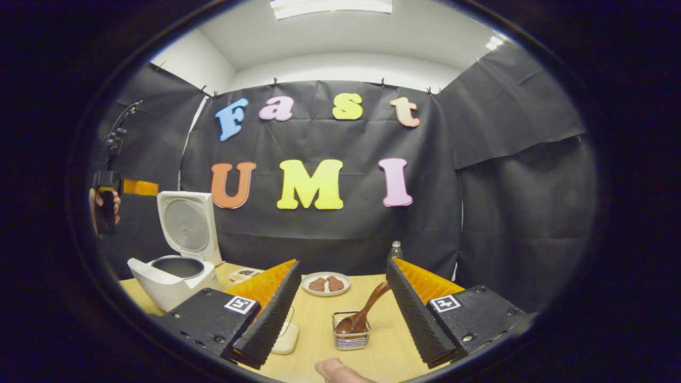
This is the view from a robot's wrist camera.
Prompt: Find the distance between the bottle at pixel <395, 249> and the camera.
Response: Approximately 585 mm.

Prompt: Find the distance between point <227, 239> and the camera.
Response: Approximately 774 mm.

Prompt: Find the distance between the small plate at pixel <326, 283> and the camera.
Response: Approximately 615 mm.

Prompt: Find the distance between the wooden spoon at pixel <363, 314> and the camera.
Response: Approximately 274 mm.

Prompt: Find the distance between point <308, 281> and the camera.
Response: Approximately 620 mm.

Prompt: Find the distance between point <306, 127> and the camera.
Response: Approximately 913 mm.

